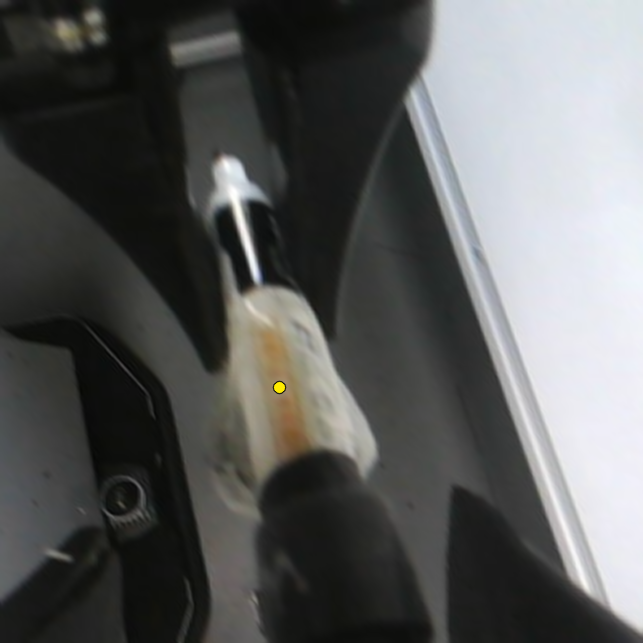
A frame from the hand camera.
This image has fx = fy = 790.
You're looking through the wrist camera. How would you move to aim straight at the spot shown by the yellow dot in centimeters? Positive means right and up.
[-0.2, +2.3]
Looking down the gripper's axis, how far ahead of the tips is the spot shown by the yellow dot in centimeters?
2.0
